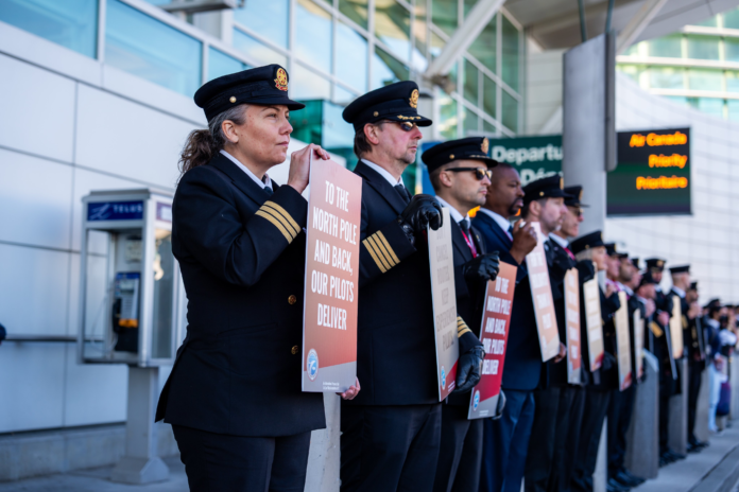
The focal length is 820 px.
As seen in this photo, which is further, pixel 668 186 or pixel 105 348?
pixel 668 186

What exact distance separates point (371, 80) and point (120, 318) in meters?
8.44

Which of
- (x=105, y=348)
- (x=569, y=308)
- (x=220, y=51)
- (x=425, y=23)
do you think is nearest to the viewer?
(x=569, y=308)

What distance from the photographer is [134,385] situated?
6.30 metres

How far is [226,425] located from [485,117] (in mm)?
18061

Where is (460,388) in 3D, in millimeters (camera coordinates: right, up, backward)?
(348, -548, -3137)

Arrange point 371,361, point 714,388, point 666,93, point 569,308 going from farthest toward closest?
point 666,93 → point 714,388 → point 569,308 → point 371,361

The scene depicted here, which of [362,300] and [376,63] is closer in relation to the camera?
[362,300]

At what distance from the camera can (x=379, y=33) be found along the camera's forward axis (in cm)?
1448

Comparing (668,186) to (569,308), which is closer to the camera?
(569,308)

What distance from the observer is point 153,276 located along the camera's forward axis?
663 cm

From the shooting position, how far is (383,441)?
288cm

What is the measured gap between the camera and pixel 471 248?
3760 millimetres

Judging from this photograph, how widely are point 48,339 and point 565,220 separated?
4.07m

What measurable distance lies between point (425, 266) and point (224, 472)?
3.83 ft

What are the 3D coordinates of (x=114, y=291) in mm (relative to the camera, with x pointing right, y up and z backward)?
(-2109, -373, -6750)

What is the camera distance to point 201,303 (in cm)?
233

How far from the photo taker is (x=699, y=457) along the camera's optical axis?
31.8 ft

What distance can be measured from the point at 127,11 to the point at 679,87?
28523mm

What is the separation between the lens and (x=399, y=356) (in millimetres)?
2951

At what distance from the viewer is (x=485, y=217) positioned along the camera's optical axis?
4.70 m

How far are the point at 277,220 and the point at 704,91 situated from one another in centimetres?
3358

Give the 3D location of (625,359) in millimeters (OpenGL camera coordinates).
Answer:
(2068, -921, -6594)
